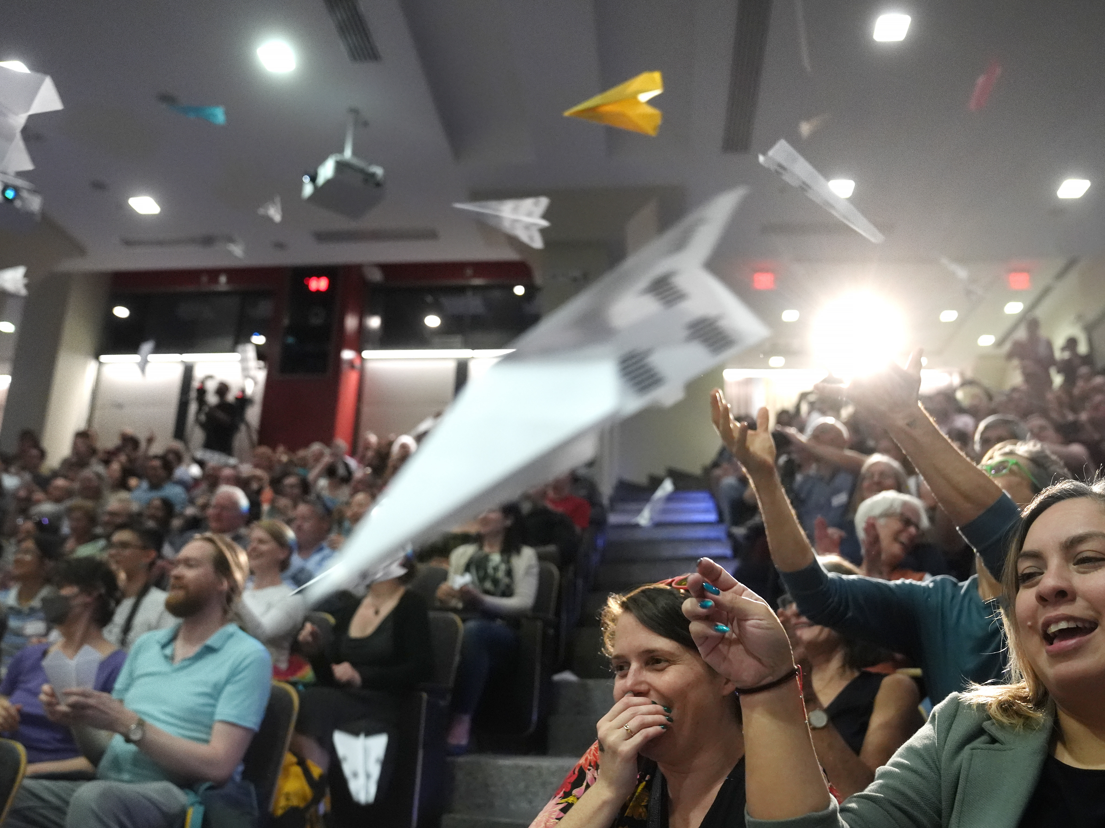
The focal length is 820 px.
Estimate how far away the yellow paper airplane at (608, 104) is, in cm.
186.5
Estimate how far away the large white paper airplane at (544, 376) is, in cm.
43.0
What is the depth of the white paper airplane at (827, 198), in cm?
124.1
